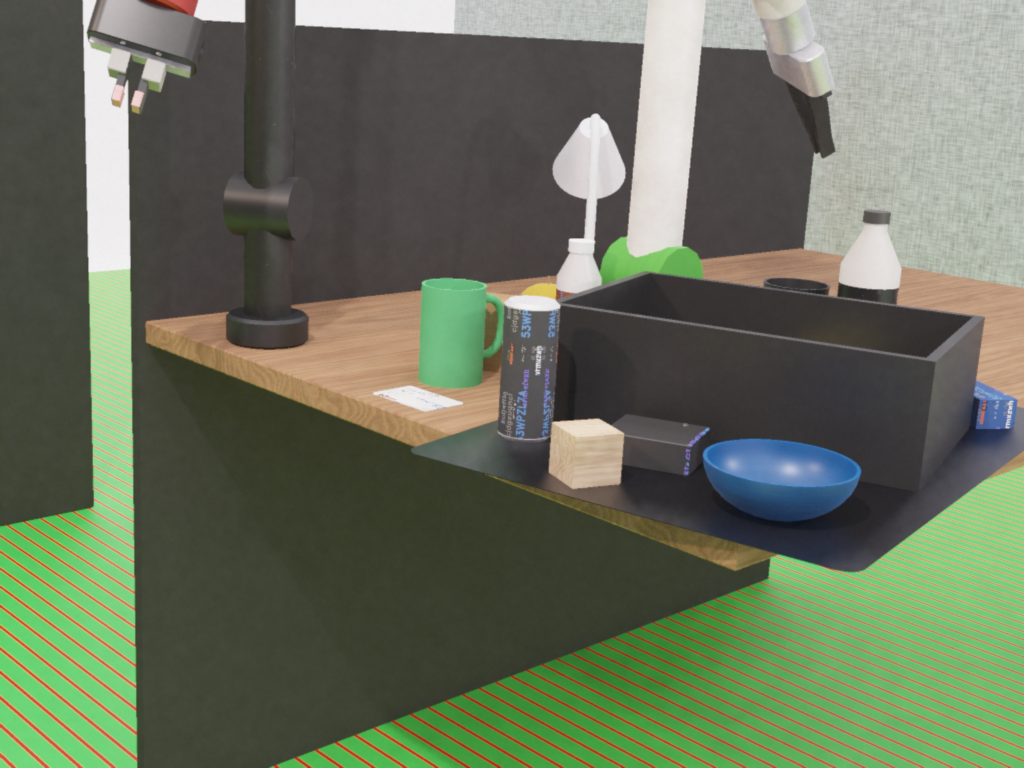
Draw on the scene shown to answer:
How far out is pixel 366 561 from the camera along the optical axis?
82.48 inches

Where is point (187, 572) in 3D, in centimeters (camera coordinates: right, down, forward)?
(-44.1, 25.6, 187.3)

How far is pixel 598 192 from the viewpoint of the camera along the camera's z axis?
77.89 inches

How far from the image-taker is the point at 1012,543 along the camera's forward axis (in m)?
3.181

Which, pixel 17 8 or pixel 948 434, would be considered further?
pixel 17 8

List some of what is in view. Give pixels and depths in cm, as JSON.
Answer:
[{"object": "mug", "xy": [455, 332], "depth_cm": 148.7}, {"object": "card", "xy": [418, 398], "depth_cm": 145.1}]

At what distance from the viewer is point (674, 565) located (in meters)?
2.647

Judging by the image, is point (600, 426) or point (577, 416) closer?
point (600, 426)

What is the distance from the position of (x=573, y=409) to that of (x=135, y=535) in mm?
735

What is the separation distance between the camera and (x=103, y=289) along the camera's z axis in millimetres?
5496

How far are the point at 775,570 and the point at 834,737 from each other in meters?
0.723

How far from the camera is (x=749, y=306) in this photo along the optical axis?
1534 millimetres

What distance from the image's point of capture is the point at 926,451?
1236 mm

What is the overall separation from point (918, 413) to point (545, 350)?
0.341 meters

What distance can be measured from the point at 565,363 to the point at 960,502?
236.2cm

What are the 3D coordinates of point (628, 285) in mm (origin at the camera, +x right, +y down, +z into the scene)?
(129, -109, 1529)

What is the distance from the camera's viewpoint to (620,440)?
119.7 centimetres

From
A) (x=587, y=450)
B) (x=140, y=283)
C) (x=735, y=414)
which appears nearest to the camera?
(x=587, y=450)
